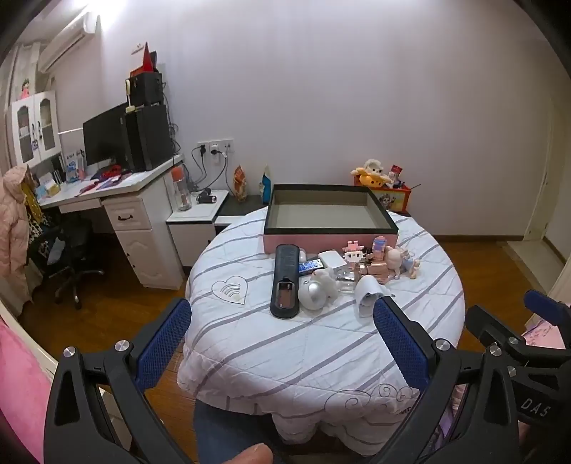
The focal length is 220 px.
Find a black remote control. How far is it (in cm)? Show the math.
Pixel: (284, 303)
Endpoints: (273, 281), (298, 281)
Apparent size = 298 - 273 = 25 px
True size ≈ 4.1 cm
Distance = focal length × true size / apparent size = 220 × 4.1 / 25 = 36.1 cm
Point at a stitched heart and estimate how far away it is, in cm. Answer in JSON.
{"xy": [232, 290], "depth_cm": 36.7}
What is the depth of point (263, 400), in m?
0.24
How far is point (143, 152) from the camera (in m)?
0.98
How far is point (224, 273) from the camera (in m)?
0.40
